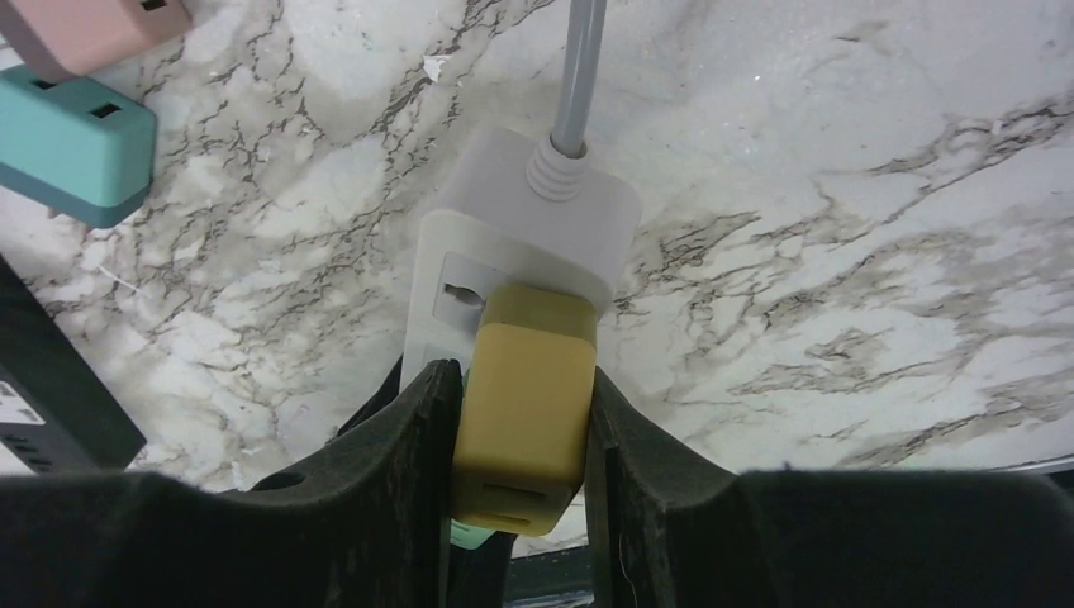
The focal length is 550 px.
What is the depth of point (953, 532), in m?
0.031
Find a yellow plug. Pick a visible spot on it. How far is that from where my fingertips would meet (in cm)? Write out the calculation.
Where the fingertips would meet: pixel (520, 377), depth ≈ 14.9 cm
Yellow plug: pixel (523, 424), depth ≈ 11.5 cm
Forward = object depth − fingertip depth = 11.5 − 14.9 = -3.4 cm
Right of the fingertips ≈ 0.2 cm
Down from the fingertips ≈ 0.6 cm
Straight-line distance = √(forward² + right² + down²) = √((-3.4)² + 0.2² + 0.6²) = 3.5 cm
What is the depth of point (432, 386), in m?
0.123
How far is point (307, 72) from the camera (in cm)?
19.1
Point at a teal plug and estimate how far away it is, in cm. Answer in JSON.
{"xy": [76, 129], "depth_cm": 18.4}
